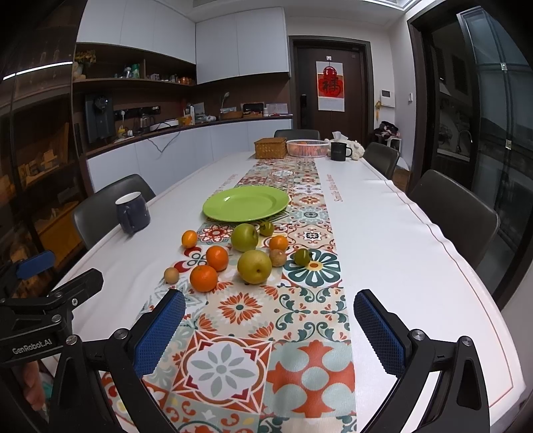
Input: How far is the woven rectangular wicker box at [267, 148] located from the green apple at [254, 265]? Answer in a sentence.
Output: distance from the woven rectangular wicker box at [267, 148] to the green apple at [254, 265] is roughly 35.9 in
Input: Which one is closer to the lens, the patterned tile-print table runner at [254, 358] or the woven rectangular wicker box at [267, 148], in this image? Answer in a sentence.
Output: Depth-wise, of the patterned tile-print table runner at [254, 358] and the woven rectangular wicker box at [267, 148], the nearer is the patterned tile-print table runner.
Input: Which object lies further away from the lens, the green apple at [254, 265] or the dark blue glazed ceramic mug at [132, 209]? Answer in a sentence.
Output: Depth comparison of the green apple at [254, 265] and the dark blue glazed ceramic mug at [132, 209]: the farther is the dark blue glazed ceramic mug.
